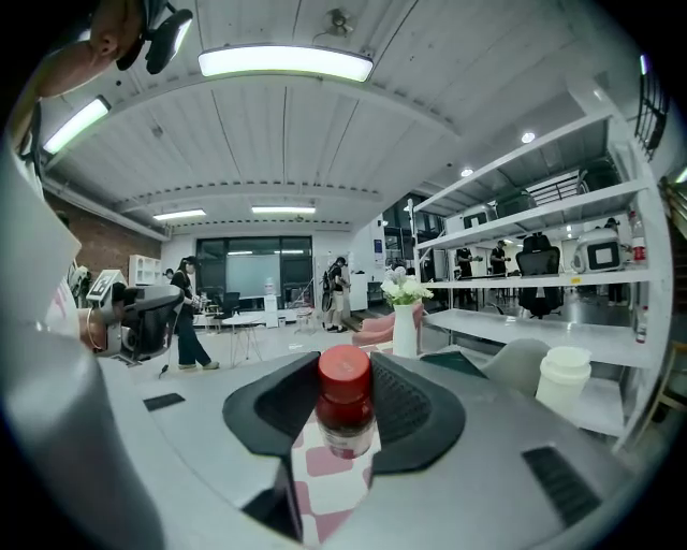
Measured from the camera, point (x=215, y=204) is 2.97 meters away.
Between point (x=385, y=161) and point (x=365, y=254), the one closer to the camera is point (x=385, y=161).
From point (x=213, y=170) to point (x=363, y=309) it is 4.90 meters.
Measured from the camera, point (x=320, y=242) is 4.91 meters away.
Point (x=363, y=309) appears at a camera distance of 4.90 meters.
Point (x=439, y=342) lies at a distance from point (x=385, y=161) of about 2.92 meters.
